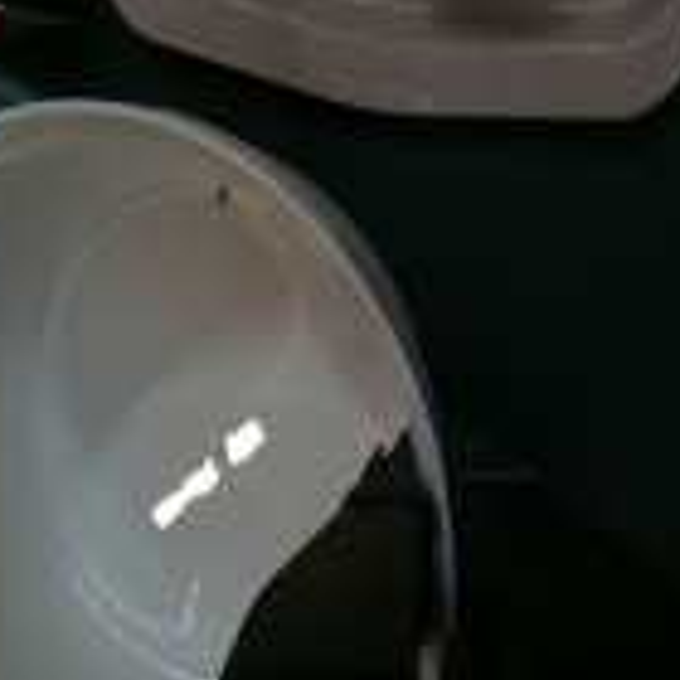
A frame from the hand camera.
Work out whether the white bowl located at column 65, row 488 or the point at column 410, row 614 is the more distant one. the white bowl located at column 65, row 488
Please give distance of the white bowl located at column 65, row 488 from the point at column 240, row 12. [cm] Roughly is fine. 10cm
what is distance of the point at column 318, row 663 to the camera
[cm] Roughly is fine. 8cm
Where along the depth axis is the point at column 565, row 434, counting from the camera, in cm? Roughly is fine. 21cm
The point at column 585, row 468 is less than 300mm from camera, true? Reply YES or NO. YES
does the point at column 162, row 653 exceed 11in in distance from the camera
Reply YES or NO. NO
